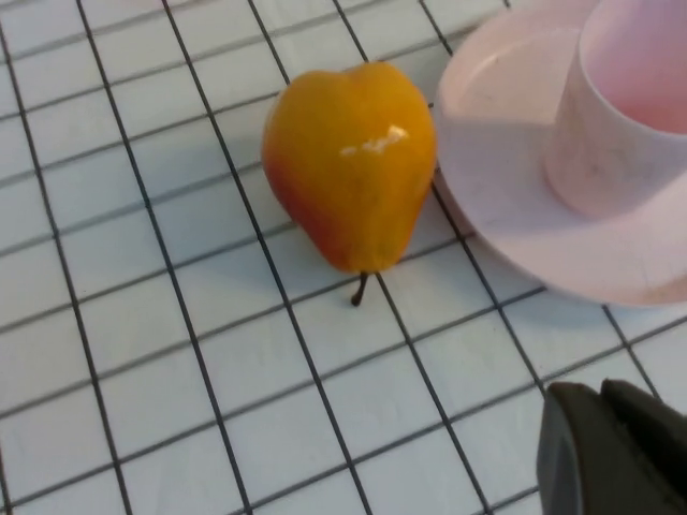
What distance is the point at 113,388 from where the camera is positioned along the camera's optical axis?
32.2 centimetres

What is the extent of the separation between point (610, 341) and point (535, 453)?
73 millimetres

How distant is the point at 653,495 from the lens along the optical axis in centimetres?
7.9

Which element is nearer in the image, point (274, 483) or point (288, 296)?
point (274, 483)

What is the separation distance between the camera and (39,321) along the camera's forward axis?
13.27 inches

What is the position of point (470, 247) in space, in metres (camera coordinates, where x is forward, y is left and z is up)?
(0.359, -0.069, 0.009)

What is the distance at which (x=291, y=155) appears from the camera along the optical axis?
30.0 centimetres

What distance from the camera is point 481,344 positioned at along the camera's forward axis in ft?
1.10

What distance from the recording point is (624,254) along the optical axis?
0.35 m

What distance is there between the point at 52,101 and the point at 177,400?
0.672ft

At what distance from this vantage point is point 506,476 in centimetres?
30.5

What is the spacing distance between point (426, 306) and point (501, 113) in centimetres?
13.3

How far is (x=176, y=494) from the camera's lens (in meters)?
0.30

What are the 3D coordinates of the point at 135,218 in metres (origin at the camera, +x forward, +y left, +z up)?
(0.364, 0.116, 0.026)

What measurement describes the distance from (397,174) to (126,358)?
0.539ft

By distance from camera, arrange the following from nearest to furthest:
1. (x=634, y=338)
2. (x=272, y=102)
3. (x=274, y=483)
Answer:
1. (x=274, y=483)
2. (x=634, y=338)
3. (x=272, y=102)

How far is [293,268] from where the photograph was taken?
0.35 m

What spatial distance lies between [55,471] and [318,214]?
0.17m

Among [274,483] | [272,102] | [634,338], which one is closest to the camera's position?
[274,483]

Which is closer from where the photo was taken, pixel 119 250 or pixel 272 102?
pixel 119 250

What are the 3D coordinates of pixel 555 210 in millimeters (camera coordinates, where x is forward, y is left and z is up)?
(365, -117, 30)

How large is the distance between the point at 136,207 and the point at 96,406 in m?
0.11

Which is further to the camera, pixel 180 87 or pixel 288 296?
pixel 180 87
